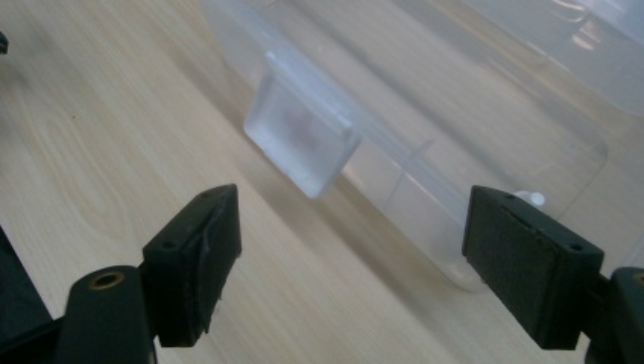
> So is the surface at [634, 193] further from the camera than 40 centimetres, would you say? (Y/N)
N
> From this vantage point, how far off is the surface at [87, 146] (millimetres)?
264
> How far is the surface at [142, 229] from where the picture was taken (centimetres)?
23.9
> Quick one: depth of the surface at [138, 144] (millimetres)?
264
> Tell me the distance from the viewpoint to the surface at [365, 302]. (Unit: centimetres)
22.0
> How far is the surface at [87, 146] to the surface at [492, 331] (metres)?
0.329
